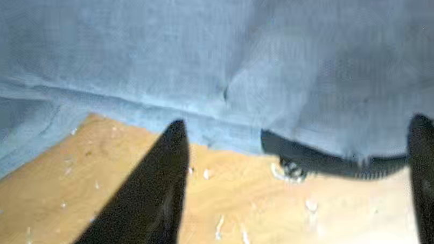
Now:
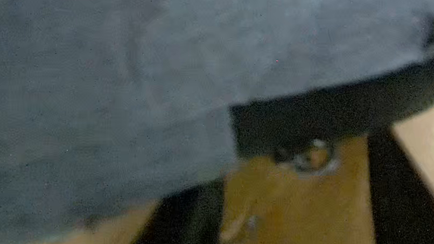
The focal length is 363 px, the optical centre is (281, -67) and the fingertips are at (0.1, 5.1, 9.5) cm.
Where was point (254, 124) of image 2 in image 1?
[268, 140]
